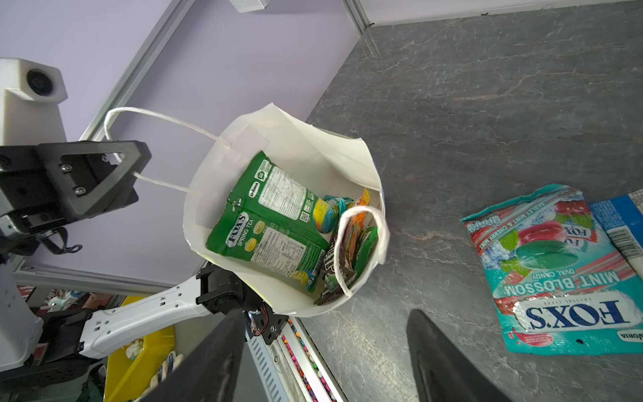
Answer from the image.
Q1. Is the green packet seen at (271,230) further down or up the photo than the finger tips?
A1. up

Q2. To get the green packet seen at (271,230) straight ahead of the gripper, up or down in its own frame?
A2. down

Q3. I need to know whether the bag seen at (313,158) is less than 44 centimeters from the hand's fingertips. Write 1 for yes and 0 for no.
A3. 1

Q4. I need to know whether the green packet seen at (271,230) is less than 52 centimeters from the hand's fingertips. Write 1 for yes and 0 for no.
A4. 1

